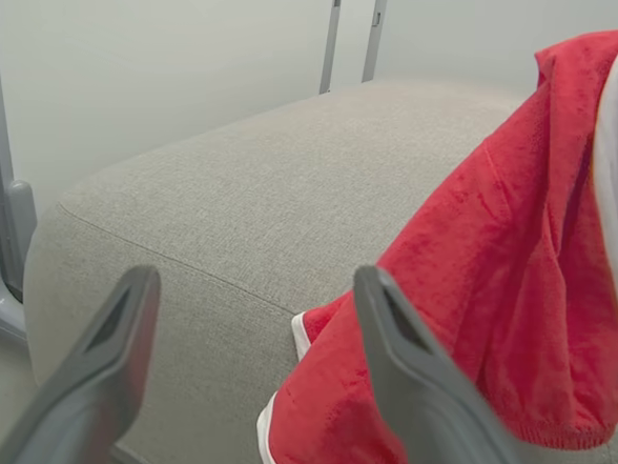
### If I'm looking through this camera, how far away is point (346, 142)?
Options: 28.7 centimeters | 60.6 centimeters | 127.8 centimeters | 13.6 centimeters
60.6 centimeters

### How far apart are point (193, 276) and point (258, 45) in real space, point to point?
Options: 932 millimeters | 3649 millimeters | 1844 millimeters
932 millimeters

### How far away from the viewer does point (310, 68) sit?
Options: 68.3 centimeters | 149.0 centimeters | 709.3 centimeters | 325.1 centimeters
149.0 centimeters

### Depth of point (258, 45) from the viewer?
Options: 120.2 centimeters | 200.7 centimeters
120.2 centimeters

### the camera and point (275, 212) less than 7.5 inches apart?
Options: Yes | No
No

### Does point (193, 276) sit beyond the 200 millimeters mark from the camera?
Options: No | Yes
Yes

